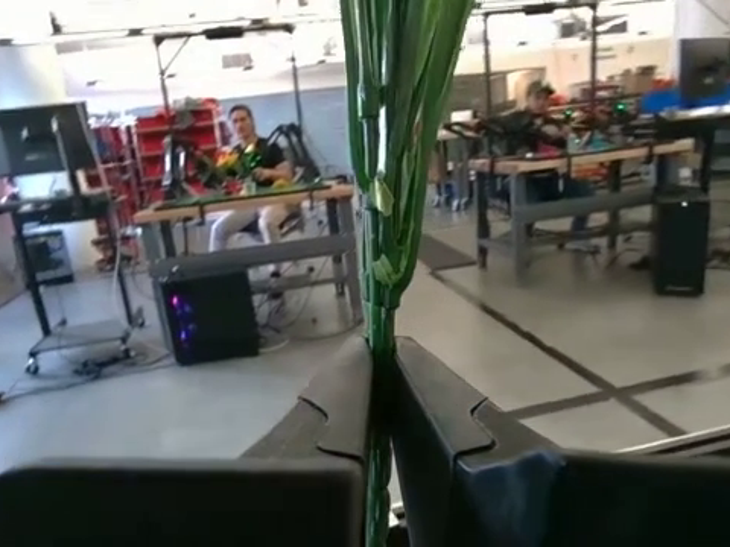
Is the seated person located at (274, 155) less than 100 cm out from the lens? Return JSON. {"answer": false}
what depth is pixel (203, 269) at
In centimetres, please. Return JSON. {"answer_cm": 271.0}
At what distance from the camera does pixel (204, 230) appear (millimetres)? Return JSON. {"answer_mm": 3030}
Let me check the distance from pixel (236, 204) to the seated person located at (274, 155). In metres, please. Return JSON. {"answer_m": 0.676}
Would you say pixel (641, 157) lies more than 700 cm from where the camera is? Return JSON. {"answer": false}
